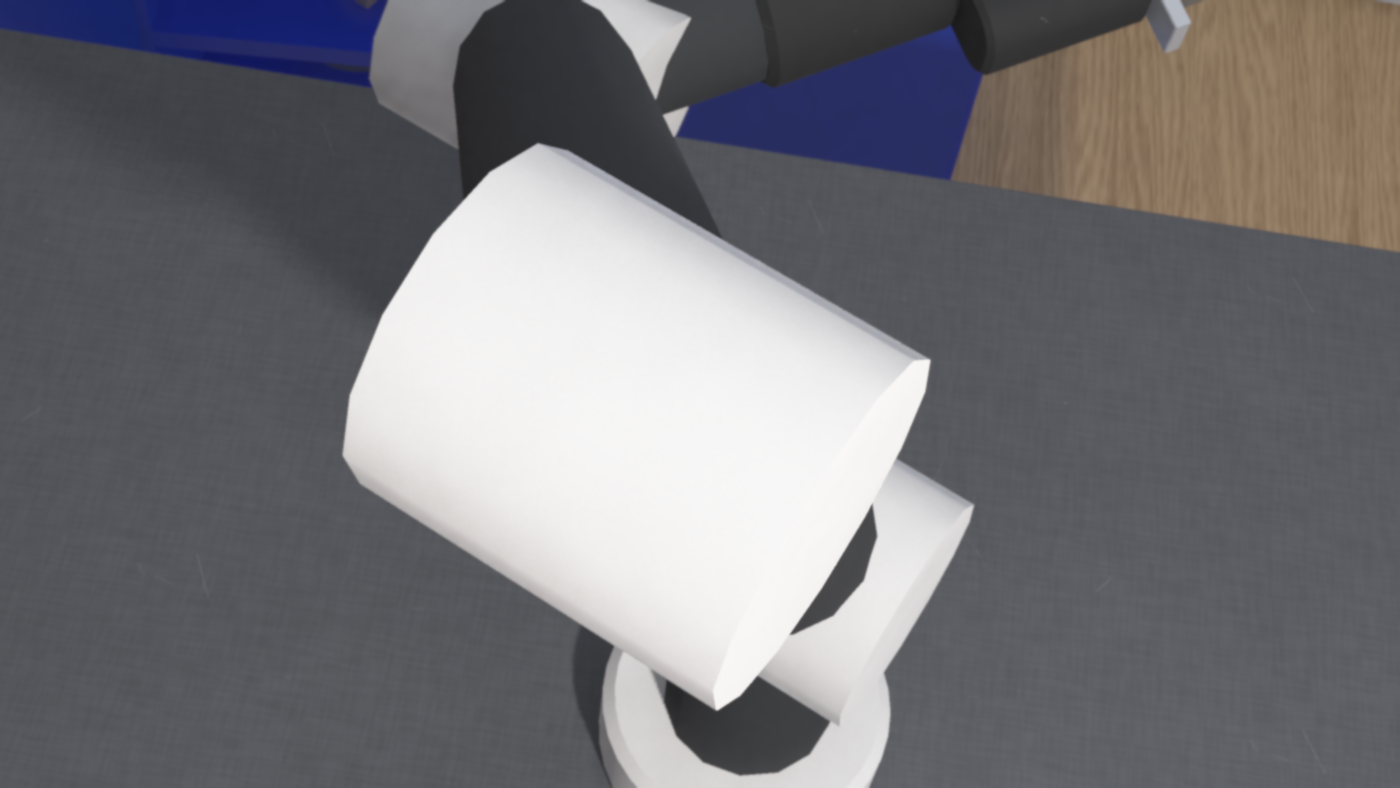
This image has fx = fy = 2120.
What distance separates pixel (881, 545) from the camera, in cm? Estimated at 59.7 cm.
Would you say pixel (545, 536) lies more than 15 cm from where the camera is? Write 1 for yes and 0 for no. 1
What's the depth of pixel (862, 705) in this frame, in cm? Depth: 73.6 cm.
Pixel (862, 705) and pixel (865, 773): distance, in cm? Around 2.4 cm, point to point.
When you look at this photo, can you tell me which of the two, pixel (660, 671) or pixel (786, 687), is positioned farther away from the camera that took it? Probably pixel (786, 687).
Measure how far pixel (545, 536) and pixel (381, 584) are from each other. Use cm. Around 41.6 cm, point to point.
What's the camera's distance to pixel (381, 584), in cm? It's about 78.2 cm away.
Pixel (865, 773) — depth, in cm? 72.5 cm, roughly.
